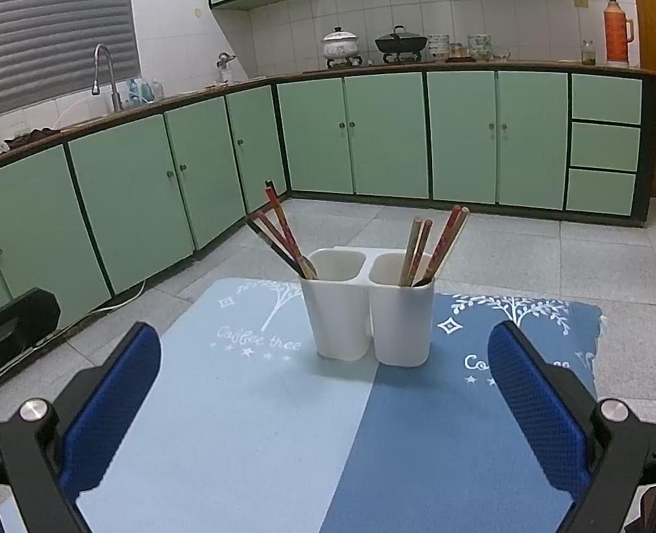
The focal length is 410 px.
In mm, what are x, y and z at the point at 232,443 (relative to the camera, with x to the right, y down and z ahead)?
(-101, 193, 395)

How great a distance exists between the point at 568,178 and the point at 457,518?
1879 millimetres

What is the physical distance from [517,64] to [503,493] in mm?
1838

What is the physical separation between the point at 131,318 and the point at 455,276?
4.375 feet

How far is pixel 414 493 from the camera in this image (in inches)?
12.63

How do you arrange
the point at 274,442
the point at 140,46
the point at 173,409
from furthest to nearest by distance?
the point at 140,46, the point at 173,409, the point at 274,442

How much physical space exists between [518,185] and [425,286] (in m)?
1.742

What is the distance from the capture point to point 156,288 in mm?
1725

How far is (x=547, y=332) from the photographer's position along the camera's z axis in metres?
0.471

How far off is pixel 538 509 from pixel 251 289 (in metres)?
0.529

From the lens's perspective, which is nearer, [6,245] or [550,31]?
[6,245]

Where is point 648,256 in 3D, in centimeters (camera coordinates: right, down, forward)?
(144.9, 0.9, 139.8)

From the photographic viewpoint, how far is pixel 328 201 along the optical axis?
8.020 feet

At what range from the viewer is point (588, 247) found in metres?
1.559

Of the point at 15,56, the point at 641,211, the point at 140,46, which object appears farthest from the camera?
the point at 140,46

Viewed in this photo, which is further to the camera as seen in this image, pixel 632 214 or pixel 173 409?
pixel 632 214

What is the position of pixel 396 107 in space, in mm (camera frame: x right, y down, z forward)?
(361, -822, 1966)

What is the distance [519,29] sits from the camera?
1854mm

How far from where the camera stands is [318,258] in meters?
0.484

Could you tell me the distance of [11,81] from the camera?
1324 millimetres

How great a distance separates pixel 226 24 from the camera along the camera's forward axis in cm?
245.1

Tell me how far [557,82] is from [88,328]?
235.2 cm

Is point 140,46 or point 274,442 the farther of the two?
point 140,46
